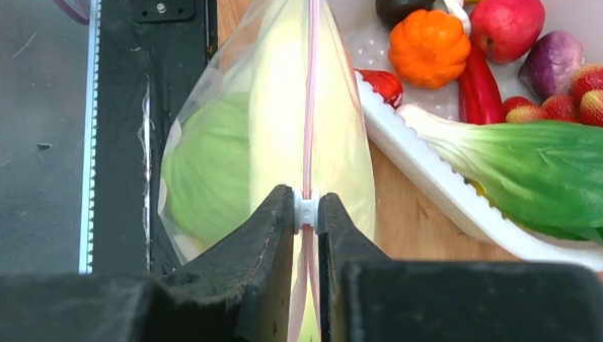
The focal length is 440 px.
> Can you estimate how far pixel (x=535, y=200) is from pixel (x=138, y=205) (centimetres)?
approximately 36.3cm
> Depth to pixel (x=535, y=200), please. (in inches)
approximately 12.3in
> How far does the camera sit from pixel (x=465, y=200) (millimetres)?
approximately 298mm
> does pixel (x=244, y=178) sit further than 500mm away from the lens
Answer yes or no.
no
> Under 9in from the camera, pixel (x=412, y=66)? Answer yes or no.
no
